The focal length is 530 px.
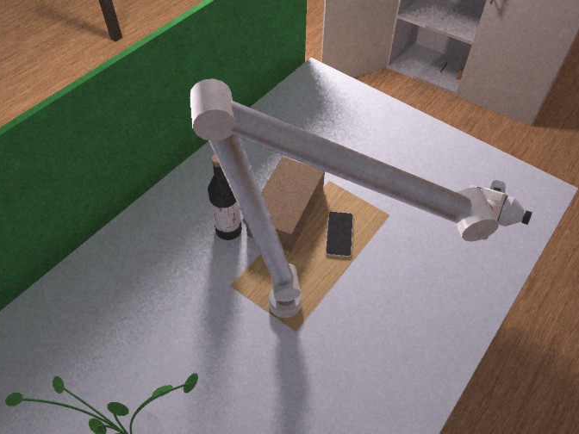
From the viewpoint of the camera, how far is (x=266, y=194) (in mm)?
1506

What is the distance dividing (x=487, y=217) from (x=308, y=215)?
28.73 inches

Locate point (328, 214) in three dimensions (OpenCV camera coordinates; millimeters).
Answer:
(115, -6, 1561)

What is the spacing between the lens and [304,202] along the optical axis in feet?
4.881

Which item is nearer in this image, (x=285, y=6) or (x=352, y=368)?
(x=352, y=368)

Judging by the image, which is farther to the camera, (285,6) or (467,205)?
(285,6)

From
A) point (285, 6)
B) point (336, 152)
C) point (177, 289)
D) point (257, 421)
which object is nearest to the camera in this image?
point (336, 152)

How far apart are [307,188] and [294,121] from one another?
1.235 ft

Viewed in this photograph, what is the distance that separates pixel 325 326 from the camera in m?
1.359

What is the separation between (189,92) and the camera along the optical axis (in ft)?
5.261

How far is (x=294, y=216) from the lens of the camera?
1459mm

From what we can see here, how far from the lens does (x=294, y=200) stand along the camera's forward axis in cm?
149.3

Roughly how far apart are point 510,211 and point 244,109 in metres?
0.670

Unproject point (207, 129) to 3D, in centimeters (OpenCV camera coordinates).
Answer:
(-12.5, -13.4, 81.7)

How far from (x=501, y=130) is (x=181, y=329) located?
6.779ft

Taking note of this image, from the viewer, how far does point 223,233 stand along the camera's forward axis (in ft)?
4.899

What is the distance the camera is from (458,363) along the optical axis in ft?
4.264

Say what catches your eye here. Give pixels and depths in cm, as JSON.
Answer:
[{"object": "bottle", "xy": [223, 205], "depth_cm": 138.7}, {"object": "phone", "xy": [339, 234], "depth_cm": 151.9}, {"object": "box", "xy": [291, 198], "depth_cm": 149.7}]
